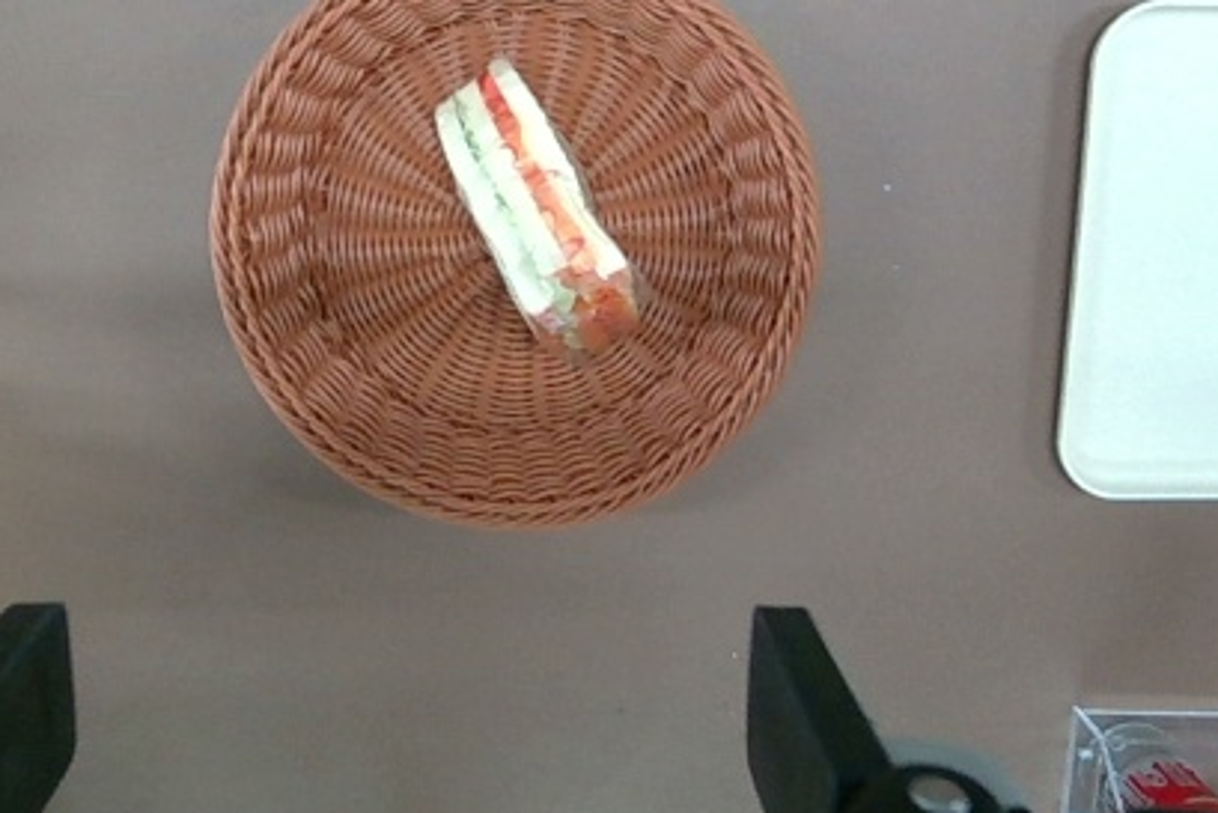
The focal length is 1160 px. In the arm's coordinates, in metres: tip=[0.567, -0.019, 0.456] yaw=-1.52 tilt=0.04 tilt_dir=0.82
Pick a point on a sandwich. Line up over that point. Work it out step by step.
Sandwich: pixel (537, 203)
Where the gripper would land: (493, 260)
Offset right in the picture ≈ 0.019 m
Offset up in the picture ≈ 0.024 m
Picture right, in the arm's axes = (cos(yaw), sin(yaw)) = (cos(-1.52), sin(-1.52)) = (0.051, -0.999)
Picture up, in the arm's axes = (-sin(yaw), cos(yaw)) = (0.999, 0.051)
Move = offset right × picture right + offset up × picture up = 0.019 × (0.051, -0.999) + 0.024 × (0.999, 0.051) = (0.025, -0.018) m
Goal = tip + move = (0.567, -0.019) + (0.025, -0.018) = (0.592, -0.037) m
Distance to move = √(0.025² + (-0.018)²) = 0.031 m
Lined up to begin with (within 0.02 m)? 0.031 ≥ 0.02, so no
